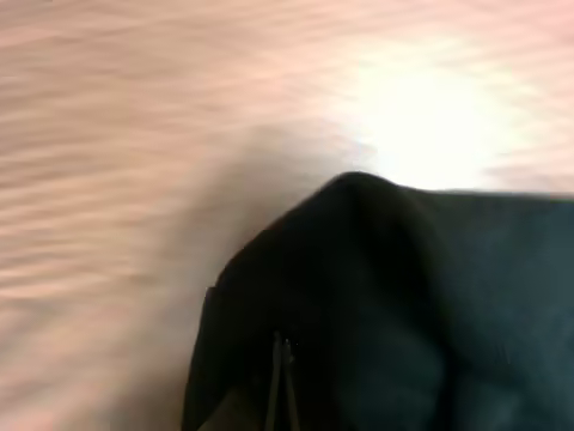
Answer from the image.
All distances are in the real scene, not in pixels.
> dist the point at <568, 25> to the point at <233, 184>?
Approx. 3.9 inches.
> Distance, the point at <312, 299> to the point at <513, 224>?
Approx. 2.3 inches.
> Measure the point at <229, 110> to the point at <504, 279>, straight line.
Approx. 3.6 inches.
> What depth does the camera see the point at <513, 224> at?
Approx. 4.2 inches.
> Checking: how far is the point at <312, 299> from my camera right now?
Approx. 4.2 inches.
